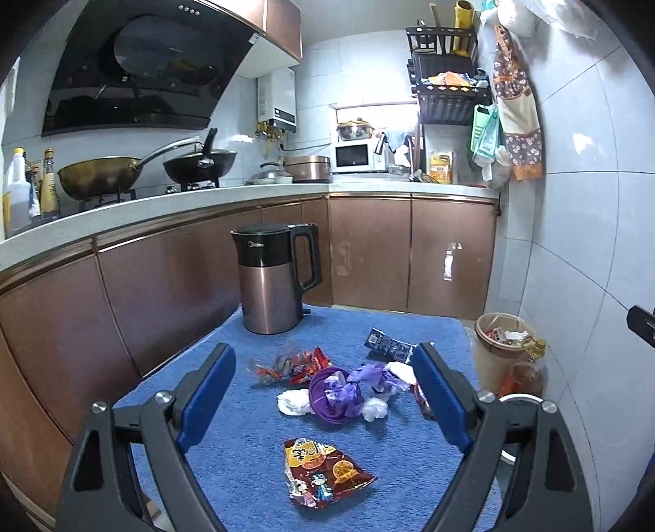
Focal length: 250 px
**Distance of the purple plastic bag at (338, 393) from the lens? Use a full sentence.**
From where the picture was taken, the purple plastic bag at (338, 393) is about 314 millimeters away.

**Depth of the point at (343, 293) from the viewer? Use a full sentence.**
The camera is separated from the point at (343, 293) by 1502 millimeters.

**Determine the distance from the purple plastic bag at (338, 393) to the dark flattened carton at (387, 346). Use a full sentence.**
The actual distance between the purple plastic bag at (338, 393) and the dark flattened carton at (387, 346) is close to 171 millimeters.

**Which one is more in the foreground, the point at (245, 129) or the blue-towelled tabletop at (246, 434)? Use a full sentence.**
Of the blue-towelled tabletop at (246, 434) and the point at (245, 129), the one nearer the lens is the blue-towelled tabletop at (246, 434).

**Distance to the point at (348, 278) exceeds distance to the dark flattened carton at (387, 346) by how much? Use a full sentence.**
The point at (348, 278) sits deeper in the scene than the dark flattened carton at (387, 346), by 1001 millimeters.

**Quick check: how far is the blue-towelled tabletop at (246, 434) from the point at (348, 278)? Use a full sentence.**
The point at (348, 278) lies at a distance from the blue-towelled tabletop at (246, 434) of about 1199 millimeters.

**How much distance separates the camera from the point at (378, 441)? Use a full sentence.**
The estimated depth of the point at (378, 441) from the camera is 283 millimeters.

**How much is the distance from the point at (378, 441) to the point at (402, 306)? Use a full sentence.**
The point at (402, 306) lies at a distance from the point at (378, 441) of about 1162 millimeters.

